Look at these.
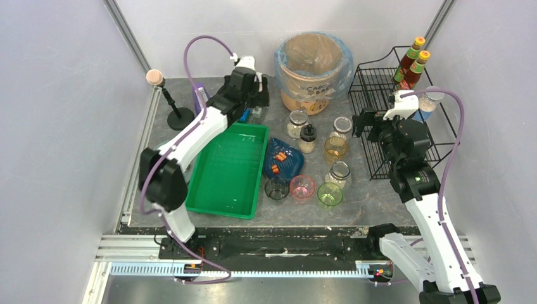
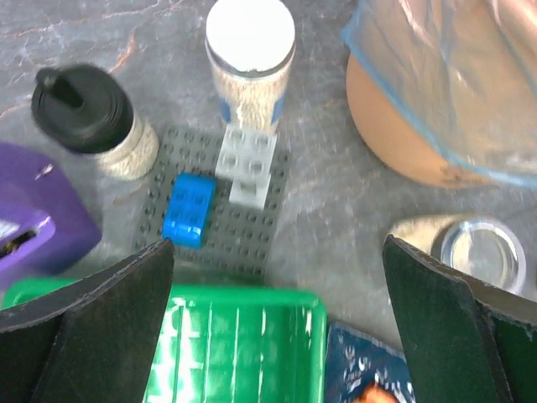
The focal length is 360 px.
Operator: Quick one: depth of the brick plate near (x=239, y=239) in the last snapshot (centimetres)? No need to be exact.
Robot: 35 cm
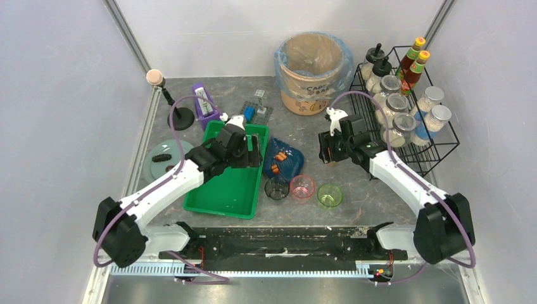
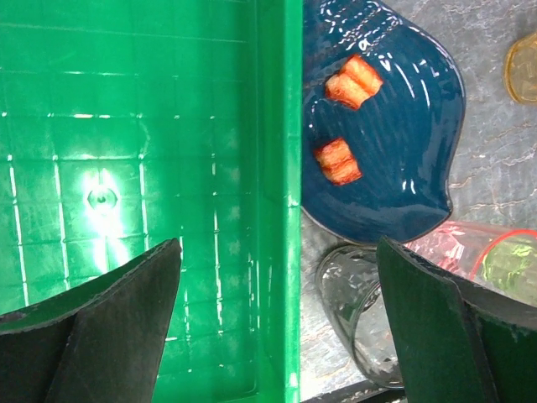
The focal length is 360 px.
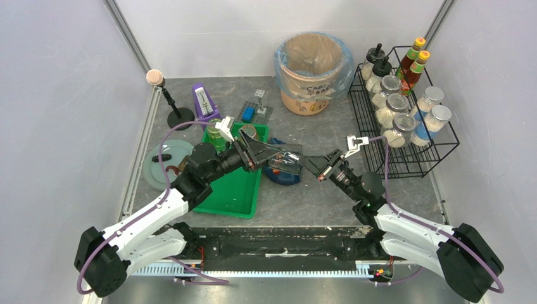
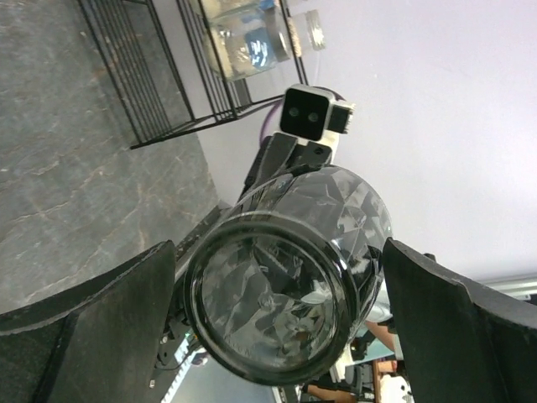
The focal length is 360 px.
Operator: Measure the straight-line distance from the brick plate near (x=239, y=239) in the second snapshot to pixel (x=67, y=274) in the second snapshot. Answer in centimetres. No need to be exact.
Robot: 16 cm
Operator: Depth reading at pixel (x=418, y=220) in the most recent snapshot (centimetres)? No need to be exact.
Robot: 75 cm
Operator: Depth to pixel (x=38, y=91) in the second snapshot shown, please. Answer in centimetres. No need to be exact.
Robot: 25 cm
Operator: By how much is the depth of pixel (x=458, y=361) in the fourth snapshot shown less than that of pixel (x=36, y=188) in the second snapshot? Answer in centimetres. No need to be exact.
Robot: 21 cm
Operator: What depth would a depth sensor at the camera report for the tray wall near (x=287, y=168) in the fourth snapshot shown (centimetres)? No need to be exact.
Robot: 22 cm
